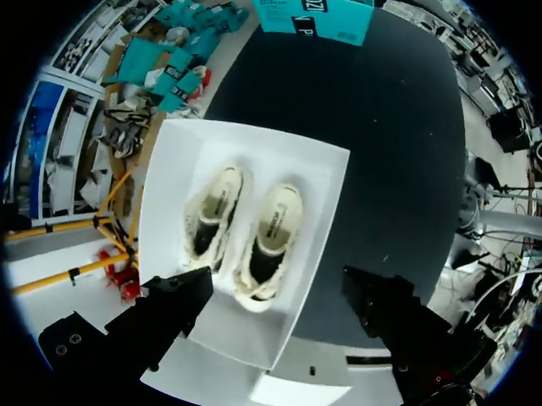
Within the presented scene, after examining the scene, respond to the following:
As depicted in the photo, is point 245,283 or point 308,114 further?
point 308,114

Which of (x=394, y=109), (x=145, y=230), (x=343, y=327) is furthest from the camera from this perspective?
(x=343, y=327)

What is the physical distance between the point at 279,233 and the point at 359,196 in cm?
17.1

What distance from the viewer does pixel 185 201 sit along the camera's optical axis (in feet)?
1.21

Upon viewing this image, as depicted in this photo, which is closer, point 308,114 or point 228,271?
point 308,114

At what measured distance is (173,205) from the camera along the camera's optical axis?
0.33 metres

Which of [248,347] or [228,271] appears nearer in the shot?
[248,347]

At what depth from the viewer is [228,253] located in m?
0.37

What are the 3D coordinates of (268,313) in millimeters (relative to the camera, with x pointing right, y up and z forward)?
(-17, -243, 363)

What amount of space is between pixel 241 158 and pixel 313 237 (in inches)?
8.46

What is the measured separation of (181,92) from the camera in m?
0.96

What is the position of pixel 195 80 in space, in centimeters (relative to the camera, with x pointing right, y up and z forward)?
(-60.0, 94.6, 97.8)

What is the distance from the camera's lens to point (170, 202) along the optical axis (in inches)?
12.54

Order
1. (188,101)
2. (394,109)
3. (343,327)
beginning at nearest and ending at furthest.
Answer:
(394,109), (343,327), (188,101)

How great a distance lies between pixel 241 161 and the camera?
0.36m

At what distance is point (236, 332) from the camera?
307 mm

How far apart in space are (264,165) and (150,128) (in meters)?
1.46

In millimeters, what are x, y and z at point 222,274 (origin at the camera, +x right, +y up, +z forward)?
(-116, -144, 357)

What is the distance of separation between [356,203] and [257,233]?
0.20 metres

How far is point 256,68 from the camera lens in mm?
343

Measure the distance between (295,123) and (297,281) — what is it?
327 mm

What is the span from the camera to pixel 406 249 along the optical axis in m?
0.31

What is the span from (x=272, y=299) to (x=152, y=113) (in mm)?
1630
